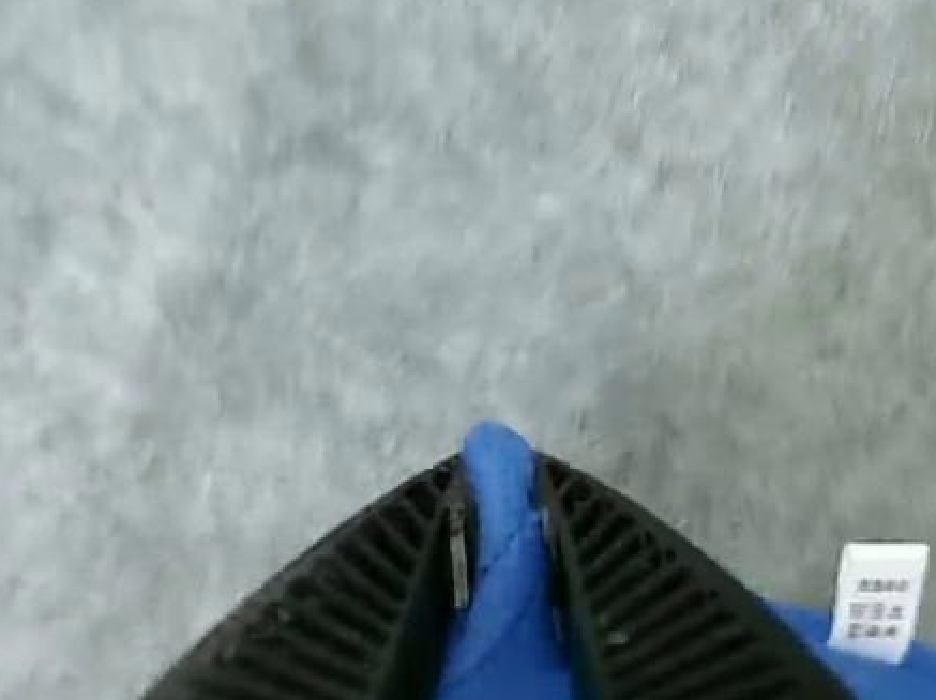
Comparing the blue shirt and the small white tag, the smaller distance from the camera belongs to the blue shirt.
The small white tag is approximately 15 mm in width.
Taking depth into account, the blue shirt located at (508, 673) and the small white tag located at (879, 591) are 82 mm apart.
